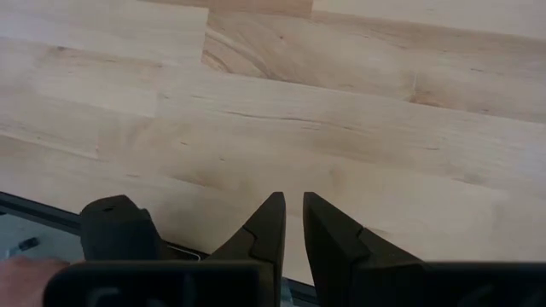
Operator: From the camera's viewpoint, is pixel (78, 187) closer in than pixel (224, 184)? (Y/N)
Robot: N.
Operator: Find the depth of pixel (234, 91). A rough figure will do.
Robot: Roughly 21 centimetres.
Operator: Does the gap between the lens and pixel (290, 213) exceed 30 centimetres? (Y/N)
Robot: N.
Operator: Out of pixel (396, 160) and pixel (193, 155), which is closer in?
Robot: Pixel (396, 160).
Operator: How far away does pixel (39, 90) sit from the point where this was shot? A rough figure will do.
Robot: Roughly 26 centimetres.
